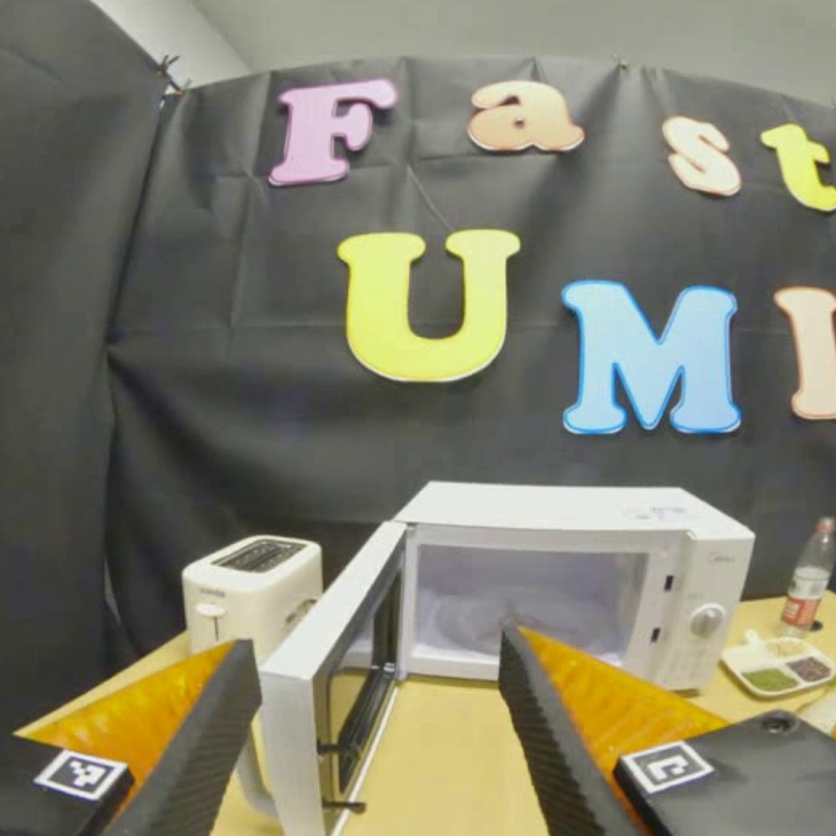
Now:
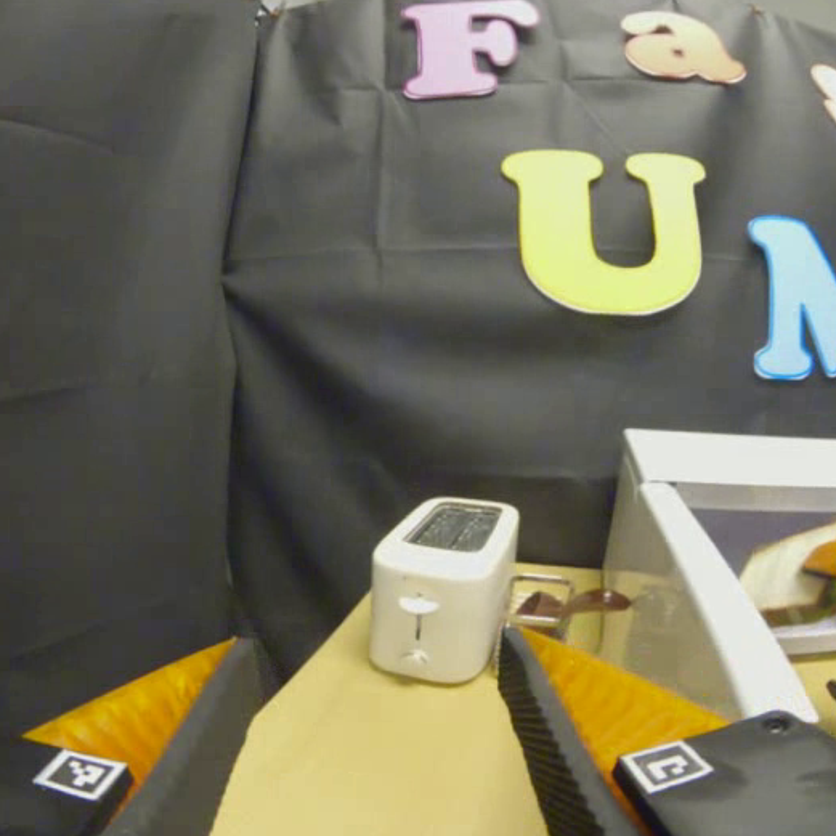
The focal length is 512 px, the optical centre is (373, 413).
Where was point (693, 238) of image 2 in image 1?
[501, 309]
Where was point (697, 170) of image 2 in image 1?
[512, 244]
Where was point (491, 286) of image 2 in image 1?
[321, 358]
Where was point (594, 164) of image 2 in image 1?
[417, 244]
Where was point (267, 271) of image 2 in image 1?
[141, 343]
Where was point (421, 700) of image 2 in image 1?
hidden
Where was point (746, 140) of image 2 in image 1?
[576, 206]
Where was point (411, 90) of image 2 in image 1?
[274, 177]
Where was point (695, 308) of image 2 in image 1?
[506, 372]
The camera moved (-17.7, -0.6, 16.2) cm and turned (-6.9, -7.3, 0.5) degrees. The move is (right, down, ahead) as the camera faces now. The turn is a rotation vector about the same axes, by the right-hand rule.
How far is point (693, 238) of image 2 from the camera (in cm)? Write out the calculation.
Match in image 1: (501, 309)
Lens distortion: too large to triangulate
Depth by eye: about 70.1 cm
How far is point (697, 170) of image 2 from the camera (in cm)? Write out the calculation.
Match in image 1: (512, 244)
Lens distortion: too large to triangulate
Depth by eye: about 68.7 cm
